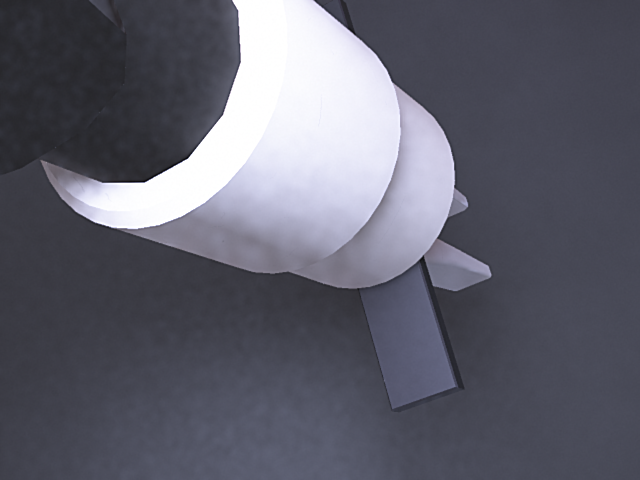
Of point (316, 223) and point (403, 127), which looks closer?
point (316, 223)

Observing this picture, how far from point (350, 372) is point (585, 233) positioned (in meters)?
0.143

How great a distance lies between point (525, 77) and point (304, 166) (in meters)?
0.350

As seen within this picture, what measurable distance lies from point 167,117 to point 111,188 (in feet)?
0.091

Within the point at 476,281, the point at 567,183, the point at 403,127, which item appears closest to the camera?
the point at 403,127

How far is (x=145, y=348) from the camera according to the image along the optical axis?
19.20 inches

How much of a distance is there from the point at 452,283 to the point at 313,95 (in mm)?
159

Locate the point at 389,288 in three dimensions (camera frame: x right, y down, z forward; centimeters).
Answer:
(2.0, 1.4, 28.2)

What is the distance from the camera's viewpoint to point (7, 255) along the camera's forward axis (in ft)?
1.637

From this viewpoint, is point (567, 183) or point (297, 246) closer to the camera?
point (297, 246)

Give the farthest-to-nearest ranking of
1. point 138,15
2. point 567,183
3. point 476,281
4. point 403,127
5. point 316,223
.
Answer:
point 567,183
point 476,281
point 403,127
point 316,223
point 138,15

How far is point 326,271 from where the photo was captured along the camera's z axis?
0.854 ft

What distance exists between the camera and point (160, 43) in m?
0.171

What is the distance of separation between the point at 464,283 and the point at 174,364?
190mm

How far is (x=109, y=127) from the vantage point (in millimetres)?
174

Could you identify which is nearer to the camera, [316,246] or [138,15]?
[138,15]

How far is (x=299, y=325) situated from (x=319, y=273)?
0.759 ft

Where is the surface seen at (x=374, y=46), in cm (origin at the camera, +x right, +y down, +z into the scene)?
(3.0, -10.6, 53.1)

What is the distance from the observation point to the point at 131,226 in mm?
200

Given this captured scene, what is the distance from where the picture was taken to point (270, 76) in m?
0.189

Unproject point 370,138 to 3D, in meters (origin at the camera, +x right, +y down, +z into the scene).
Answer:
(0.012, -0.023, 0.223)

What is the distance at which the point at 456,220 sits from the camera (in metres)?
0.506

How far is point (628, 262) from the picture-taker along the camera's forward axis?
0.501 m
